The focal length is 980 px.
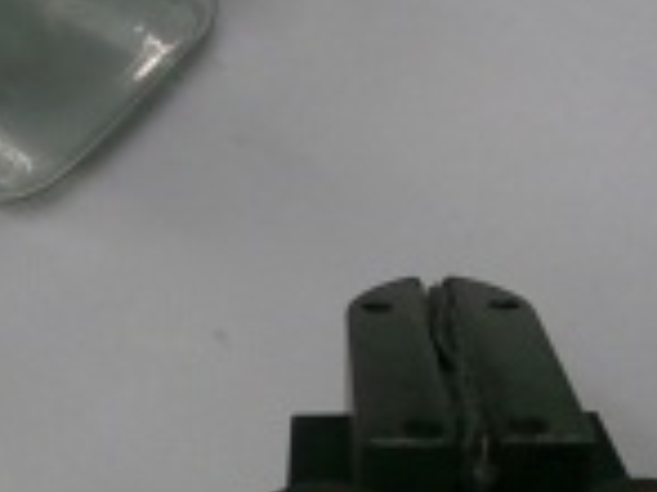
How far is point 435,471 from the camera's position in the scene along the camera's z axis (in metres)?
0.078

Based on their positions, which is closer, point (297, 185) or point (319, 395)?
point (319, 395)

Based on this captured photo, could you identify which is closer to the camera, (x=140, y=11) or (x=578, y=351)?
(x=578, y=351)

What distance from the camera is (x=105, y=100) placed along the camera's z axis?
198 millimetres

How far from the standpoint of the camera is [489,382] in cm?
8.5

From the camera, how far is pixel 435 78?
0.687ft

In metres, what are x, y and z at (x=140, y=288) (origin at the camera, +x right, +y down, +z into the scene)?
(-0.037, 0.008, 0.192)

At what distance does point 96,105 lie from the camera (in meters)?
0.196

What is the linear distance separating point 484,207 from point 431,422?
116mm

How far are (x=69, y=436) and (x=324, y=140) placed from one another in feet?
0.256

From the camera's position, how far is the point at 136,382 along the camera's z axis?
0.599 feet

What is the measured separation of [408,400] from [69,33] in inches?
4.97

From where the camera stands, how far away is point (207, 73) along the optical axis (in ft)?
0.706

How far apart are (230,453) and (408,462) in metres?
0.101

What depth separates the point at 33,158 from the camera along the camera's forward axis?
19.3 cm

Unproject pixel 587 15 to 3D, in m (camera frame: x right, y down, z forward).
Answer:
(0.057, -0.050, 0.213)

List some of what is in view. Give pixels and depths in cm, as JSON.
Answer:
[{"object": "jar", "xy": [11, 46], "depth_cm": 17.5}]

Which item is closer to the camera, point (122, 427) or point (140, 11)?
point (122, 427)
